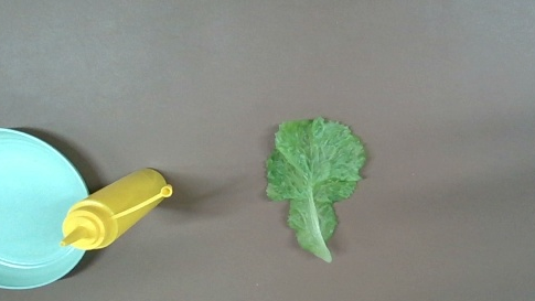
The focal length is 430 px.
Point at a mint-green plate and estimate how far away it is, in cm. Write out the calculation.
Location: (25, 186)
Endpoints: (28, 135), (28, 288)
Apparent size = 288 - 135 = 153 px
Actual size ≈ 18.9 cm
Distance = focal length × actual size / apparent size = 430 × 18.9 / 153 = 53.1 cm
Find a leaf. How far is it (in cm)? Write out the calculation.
Location: (317, 159)
Endpoints: (292, 227), (331, 122)
Apparent size = √((331 - 292)² + (227 - 122)²) = 112 px
Actual size ≈ 13.7 cm
Distance = focal length × actual size / apparent size = 430 × 13.7 / 112 = 52.6 cm
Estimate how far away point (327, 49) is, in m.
0.492
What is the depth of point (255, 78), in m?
0.497
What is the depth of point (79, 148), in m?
0.510
